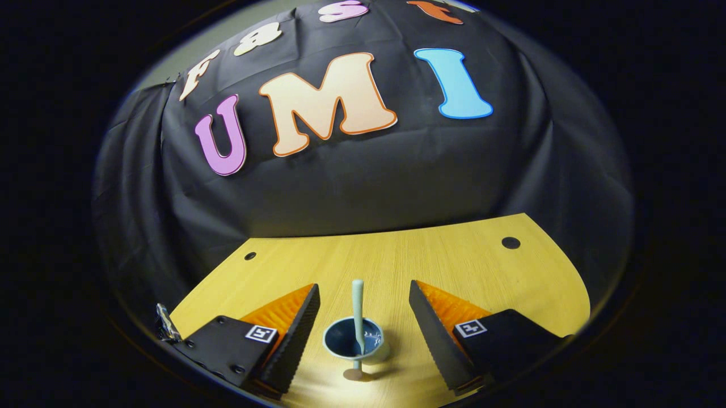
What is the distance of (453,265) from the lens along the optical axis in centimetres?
36.0

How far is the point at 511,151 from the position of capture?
15.70 inches

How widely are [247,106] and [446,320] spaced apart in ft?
2.288

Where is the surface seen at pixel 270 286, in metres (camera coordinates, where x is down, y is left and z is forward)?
(0.239, 0.254, 0.405)

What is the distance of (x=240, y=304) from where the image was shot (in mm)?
334

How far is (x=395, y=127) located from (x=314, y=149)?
24.3 cm

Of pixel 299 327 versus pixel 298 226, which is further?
pixel 298 226

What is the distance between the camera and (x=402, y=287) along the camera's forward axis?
34.3 centimetres

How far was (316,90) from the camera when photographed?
417mm

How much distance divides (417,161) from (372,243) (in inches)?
11.73

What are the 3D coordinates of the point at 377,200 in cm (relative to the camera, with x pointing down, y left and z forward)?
(-2.7, -4.1, 54.5)

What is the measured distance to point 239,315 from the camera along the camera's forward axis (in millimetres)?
294

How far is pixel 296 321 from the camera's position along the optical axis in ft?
0.274

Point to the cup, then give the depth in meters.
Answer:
(351, 341), 0.205 meters

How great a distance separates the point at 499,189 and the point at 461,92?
0.360 metres

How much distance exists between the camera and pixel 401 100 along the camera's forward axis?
1.343ft

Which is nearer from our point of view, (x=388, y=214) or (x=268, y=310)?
(x=268, y=310)

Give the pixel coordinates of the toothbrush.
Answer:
(357,309)

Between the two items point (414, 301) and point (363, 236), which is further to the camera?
point (363, 236)
